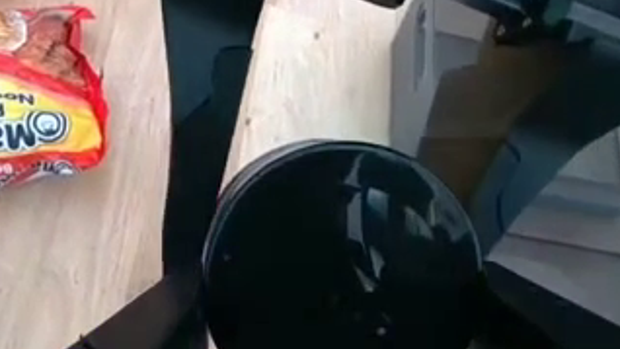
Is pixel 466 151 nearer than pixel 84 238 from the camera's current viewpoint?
Yes

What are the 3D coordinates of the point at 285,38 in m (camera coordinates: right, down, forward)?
(-0.017, -0.092, 0.426)

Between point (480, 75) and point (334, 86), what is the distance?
0.916 feet

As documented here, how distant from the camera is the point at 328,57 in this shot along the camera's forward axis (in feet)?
1.41

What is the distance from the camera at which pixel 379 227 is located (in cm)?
9.6

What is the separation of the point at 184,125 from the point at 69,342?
0.825 feet

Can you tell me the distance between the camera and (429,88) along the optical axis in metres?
0.36

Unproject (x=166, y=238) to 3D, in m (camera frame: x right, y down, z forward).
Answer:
(-0.027, 0.012, 0.115)

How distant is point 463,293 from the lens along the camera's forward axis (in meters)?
0.10

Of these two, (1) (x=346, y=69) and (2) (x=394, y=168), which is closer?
(2) (x=394, y=168)

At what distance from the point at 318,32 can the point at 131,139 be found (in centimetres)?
15.1

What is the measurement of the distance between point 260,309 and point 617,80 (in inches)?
3.00

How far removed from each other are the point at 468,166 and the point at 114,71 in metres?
0.30

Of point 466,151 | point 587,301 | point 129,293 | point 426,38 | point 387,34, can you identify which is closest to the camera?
point 466,151

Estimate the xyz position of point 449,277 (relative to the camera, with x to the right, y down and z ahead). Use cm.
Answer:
(2.1, 1.6, 9.7)

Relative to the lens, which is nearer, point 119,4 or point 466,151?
point 466,151

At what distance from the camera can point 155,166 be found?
1.207 feet

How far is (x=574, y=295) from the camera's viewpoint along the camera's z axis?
1.356 feet

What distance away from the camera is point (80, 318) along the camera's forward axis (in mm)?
325

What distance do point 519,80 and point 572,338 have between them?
0.216 feet

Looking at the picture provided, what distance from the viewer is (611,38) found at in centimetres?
12.3

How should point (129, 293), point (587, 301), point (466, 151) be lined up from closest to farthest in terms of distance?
point (466, 151) → point (129, 293) → point (587, 301)

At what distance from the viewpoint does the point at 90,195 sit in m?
0.35
